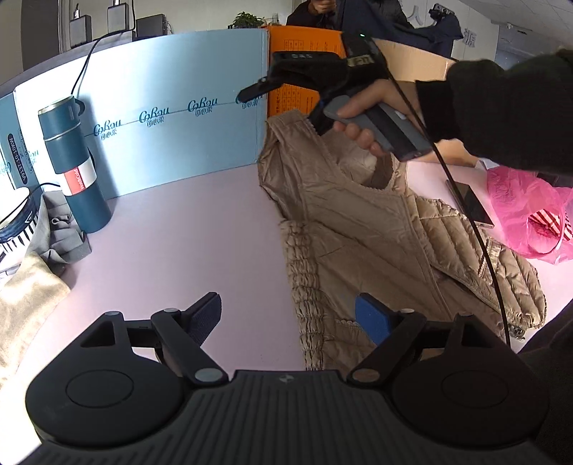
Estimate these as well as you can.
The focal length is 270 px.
Could you estimate how far the spot at pixel (279, 17) is from the camera in m? -> 3.221 m
Which one is more distant from the lens: the spot at pixel (213, 76) or the spot at pixel (434, 89)? -> The spot at pixel (213, 76)
So is the spot at pixel (381, 115) further from the camera than 0.3 m, would you say? -> No
How far is the spot at pixel (279, 17) from the spot at pixel (321, 68) in m? -> 4.445 m
Okay, the spot at pixel (219, 275) versus the spot at pixel (321, 68): which one's closer to the camera? -> The spot at pixel (321, 68)
